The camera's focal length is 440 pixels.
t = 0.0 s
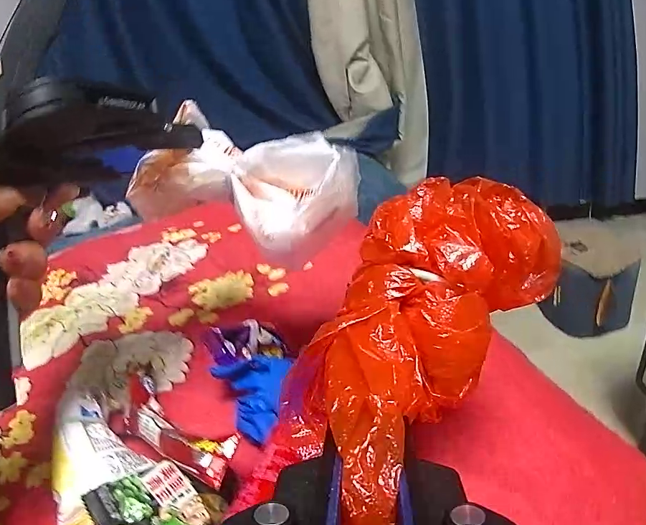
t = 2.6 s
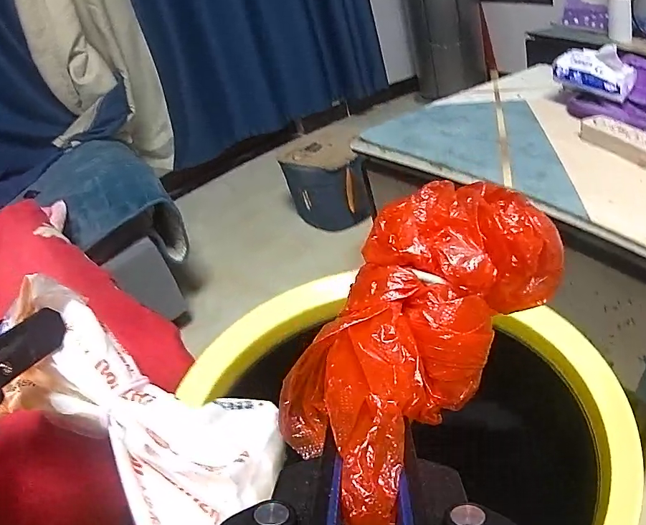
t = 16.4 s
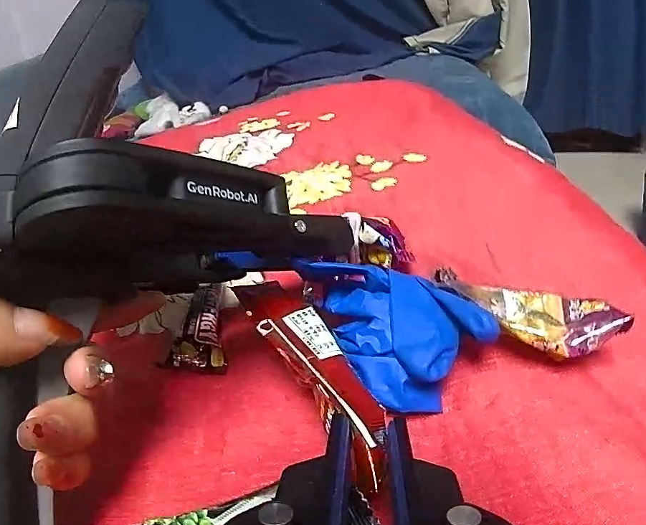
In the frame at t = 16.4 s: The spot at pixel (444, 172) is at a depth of 31.7 centimeters.
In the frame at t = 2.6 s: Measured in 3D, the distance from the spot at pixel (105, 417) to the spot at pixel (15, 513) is 10.4 centimeters.
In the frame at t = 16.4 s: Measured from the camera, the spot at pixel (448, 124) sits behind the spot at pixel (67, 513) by 26.3 centimeters.
